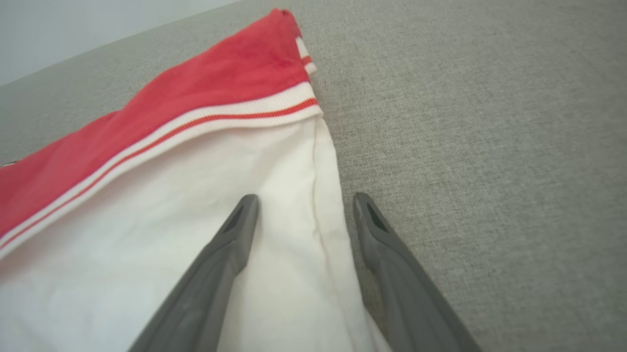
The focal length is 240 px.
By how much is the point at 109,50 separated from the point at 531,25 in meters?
0.405

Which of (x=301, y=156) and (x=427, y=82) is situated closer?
(x=301, y=156)

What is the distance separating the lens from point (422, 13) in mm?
166

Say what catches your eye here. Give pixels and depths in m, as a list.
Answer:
- white side panel (172, 234): 0.104 m

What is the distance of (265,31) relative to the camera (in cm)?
11.0

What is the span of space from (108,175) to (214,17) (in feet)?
0.798

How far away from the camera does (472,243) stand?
86mm

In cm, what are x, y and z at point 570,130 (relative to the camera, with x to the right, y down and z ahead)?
(11.2, -2.7, 10.0)

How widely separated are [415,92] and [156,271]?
5.93 inches

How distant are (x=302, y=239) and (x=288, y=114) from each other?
0.054 m

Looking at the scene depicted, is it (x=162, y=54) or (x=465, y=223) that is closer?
(x=465, y=223)

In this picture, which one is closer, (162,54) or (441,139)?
(441,139)

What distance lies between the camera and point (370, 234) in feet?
0.272

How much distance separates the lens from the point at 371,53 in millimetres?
150

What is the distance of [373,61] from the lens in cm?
14.5

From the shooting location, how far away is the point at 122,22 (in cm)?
42.4

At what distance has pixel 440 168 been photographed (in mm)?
102

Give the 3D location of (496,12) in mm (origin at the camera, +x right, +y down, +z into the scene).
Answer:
(123, -123, 155)
